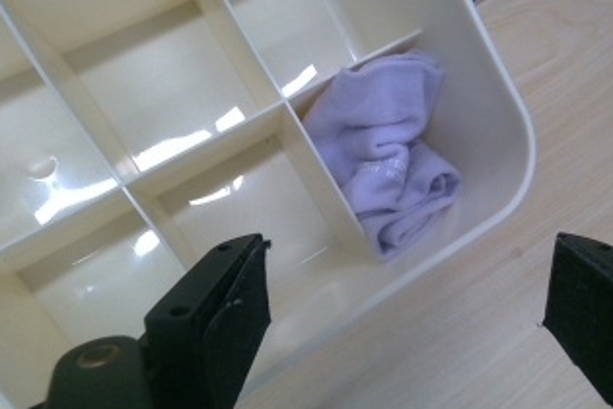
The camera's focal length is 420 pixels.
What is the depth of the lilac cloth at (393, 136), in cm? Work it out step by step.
Real span ≈ 5.8 cm
Edge pixels: (356, 70), (437, 214)
Apparent span = sqrt((437 - 356)^2 + (214 - 70)^2) = 165 px
Distance = focal length * real span / apparent span = 420 * 5.8 / 165 = 14.8 cm
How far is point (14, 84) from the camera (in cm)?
15.7
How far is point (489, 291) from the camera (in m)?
0.220
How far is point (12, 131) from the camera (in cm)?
15.7
